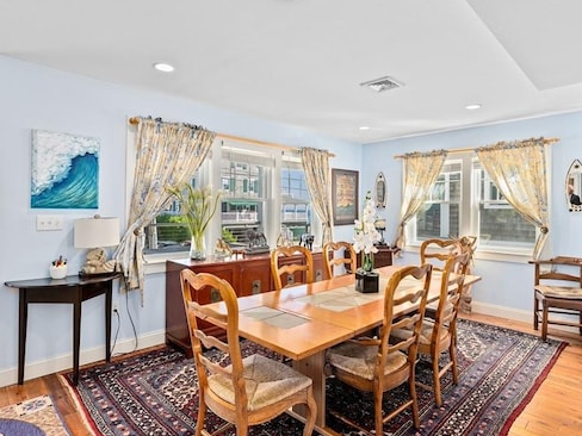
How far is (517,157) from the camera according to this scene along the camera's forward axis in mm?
4297

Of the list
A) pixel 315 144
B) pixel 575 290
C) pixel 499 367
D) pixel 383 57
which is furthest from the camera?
pixel 315 144

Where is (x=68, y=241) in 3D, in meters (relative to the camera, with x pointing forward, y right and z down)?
(3.19, -1.92, 0.20)

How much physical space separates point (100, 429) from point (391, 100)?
3.65m

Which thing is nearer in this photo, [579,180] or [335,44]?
[335,44]

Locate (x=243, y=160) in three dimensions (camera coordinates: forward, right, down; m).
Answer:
(4.49, -0.58, -0.73)

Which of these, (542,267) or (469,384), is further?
(542,267)

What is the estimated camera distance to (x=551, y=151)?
4107mm

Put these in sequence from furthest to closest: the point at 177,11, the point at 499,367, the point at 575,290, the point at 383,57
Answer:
the point at 575,290 > the point at 499,367 > the point at 383,57 > the point at 177,11

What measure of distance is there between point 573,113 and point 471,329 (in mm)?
2749

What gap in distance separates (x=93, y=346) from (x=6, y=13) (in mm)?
2649

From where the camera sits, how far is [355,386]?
213 cm

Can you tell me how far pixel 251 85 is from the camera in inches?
130

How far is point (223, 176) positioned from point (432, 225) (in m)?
3.17

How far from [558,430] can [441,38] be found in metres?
2.63

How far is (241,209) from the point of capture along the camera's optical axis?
4520 mm

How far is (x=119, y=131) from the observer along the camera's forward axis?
3455 millimetres

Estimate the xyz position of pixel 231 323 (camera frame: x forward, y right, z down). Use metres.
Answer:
(1.60, -0.26, 0.46)

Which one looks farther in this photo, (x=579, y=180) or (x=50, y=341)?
(x=579, y=180)

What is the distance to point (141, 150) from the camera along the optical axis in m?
3.51

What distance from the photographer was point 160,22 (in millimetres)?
2219

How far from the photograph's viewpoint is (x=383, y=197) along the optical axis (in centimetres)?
582

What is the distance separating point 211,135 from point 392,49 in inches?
85.1
